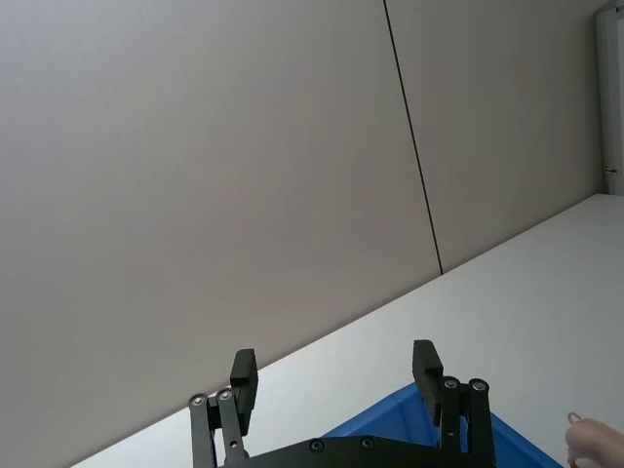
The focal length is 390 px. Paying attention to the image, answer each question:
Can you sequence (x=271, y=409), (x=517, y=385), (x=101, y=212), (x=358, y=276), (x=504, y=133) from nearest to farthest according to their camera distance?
(x=517, y=385)
(x=101, y=212)
(x=271, y=409)
(x=358, y=276)
(x=504, y=133)

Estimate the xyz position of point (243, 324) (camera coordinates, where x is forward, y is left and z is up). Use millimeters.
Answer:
(556, 102, -139)

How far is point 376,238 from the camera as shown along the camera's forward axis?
61.9 cm

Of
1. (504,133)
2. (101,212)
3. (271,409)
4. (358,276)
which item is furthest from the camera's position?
(504,133)

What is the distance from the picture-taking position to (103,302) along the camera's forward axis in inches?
18.82

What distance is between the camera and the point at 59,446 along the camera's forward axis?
0.486 metres

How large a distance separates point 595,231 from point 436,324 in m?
0.364

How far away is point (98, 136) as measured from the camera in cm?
44.5

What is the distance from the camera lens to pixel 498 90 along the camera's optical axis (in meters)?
0.656

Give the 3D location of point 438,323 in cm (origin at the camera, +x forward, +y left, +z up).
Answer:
(55.7, -18.1, -13.8)

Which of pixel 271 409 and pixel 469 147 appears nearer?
pixel 271 409

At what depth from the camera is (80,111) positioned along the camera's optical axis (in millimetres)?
433

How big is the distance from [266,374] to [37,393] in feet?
0.935

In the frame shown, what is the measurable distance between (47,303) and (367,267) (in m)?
0.439

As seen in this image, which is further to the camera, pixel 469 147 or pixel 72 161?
pixel 469 147

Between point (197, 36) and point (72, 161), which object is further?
point (197, 36)

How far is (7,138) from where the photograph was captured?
412 mm

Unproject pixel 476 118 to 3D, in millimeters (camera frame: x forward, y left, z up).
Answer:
(651, -277, 187)

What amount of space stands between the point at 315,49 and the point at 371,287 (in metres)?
0.372

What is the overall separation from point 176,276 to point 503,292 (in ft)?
1.569

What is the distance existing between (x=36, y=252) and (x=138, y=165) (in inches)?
5.99

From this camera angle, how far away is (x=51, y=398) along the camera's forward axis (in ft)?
1.550

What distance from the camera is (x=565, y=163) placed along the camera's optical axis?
755 mm
